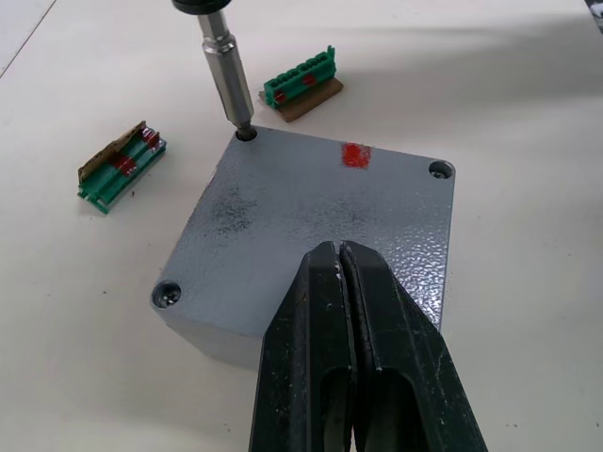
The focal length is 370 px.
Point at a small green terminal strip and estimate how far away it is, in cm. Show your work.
Pixel: (318, 70)
Endpoints: (265, 99), (333, 60)
Size in pixels = √((333 − 265)² + (99 − 60)²) = 78 px
Real size ≈ 4.4 cm
Depth = focal length × real size ÷ size in pixels = 370 × 4.4 ÷ 78 = 20.9 cm
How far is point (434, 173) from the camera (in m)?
0.121
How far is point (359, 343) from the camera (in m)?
0.063
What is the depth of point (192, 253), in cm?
10.3
